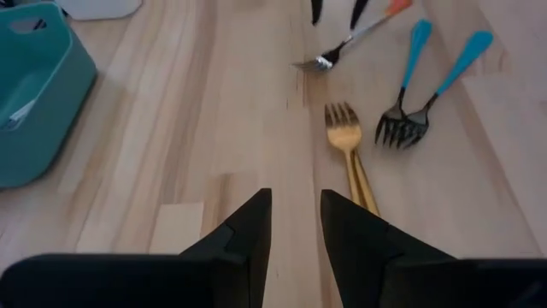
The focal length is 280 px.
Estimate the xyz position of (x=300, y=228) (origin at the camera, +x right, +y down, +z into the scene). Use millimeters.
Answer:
(19, 54, 208)

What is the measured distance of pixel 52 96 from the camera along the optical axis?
27.8cm

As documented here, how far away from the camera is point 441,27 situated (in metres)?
0.283

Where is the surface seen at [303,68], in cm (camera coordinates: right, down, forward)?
(3.0, -9.2, 29.1)

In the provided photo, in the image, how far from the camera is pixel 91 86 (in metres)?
0.344

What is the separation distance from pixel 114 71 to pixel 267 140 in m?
0.240

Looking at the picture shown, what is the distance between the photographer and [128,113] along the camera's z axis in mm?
307

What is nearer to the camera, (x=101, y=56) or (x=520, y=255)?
(x=520, y=255)

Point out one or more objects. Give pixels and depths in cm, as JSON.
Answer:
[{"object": "gold fork", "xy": [345, 136], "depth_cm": 22.1}]

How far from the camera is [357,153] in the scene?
22.6 cm

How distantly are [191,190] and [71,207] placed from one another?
0.120 meters

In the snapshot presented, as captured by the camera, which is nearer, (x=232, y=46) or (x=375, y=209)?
(x=375, y=209)

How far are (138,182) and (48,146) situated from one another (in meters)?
0.106

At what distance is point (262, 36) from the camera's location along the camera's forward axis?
331 mm

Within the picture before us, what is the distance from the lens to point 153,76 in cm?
33.1

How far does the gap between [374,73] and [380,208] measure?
138 millimetres

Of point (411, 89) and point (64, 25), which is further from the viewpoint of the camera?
point (64, 25)

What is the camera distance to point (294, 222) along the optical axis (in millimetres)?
211
